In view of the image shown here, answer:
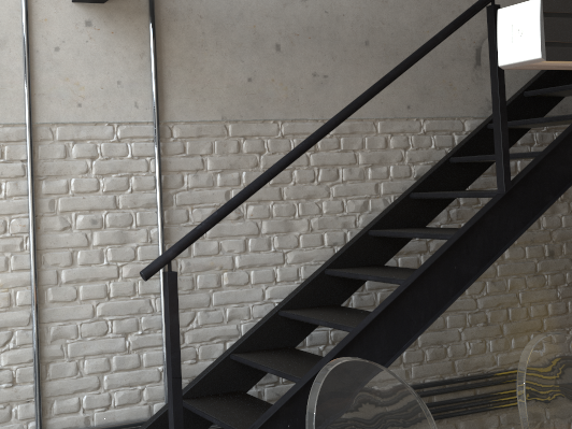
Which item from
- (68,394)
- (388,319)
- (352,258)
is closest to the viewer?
(388,319)

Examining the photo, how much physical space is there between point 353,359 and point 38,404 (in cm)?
189

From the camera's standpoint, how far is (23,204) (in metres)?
4.00

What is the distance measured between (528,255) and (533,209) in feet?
4.00

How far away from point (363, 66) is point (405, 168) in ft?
1.85

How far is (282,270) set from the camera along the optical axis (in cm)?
455

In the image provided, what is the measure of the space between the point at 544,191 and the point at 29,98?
2223 mm

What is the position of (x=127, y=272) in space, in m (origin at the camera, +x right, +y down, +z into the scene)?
(-0.70, 0.25, 4.21)

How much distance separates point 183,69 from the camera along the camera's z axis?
4.31 m

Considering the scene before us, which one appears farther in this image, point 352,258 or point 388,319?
point 352,258

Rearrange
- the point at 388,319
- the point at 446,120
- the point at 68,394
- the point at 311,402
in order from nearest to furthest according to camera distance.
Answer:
the point at 311,402
the point at 388,319
the point at 68,394
the point at 446,120

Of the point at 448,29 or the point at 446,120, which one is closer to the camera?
the point at 448,29

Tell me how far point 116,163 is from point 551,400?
2.18m

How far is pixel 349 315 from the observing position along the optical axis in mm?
4048

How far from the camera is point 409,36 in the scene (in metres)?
4.88

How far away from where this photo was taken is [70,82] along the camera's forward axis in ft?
13.4

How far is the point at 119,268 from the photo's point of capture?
420 centimetres

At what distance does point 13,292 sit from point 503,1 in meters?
3.00

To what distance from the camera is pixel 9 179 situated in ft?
13.0

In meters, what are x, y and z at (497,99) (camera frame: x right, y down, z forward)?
(0.88, -0.48, 3.97)

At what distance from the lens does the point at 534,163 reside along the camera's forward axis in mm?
4056

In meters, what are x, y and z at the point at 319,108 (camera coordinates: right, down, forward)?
(0.17, -0.52, 4.64)

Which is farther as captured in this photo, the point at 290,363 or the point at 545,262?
the point at 545,262
